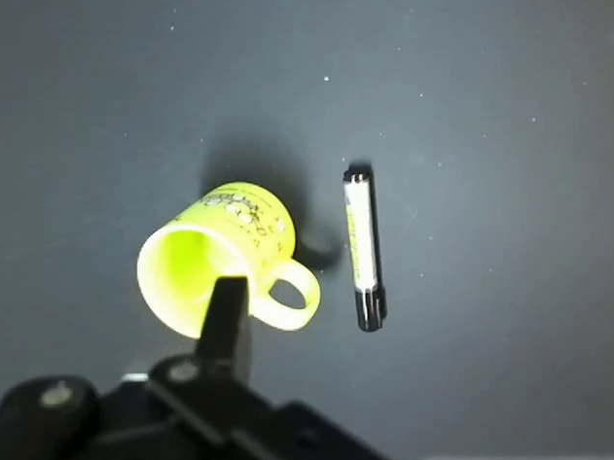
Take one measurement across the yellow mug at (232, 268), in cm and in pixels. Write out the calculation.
Actual span ≈ 11.7 cm
Endpoints: (148, 304), (295, 242)
Span in pixels = √((295 − 148)² + (304 − 242)²) = 160 px
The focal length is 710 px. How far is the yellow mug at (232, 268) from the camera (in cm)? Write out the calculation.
Depth = focal length × actual span ÷ span in pixels = 710 × 11.7 ÷ 160 = 51.9 cm
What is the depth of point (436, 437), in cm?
58.7
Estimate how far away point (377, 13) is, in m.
0.478
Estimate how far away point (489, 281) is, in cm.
52.5
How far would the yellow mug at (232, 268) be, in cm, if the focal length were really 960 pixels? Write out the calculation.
Depth = focal length × actual span ÷ span in pixels = 960 × 11.7 ÷ 160 = 70.2 cm
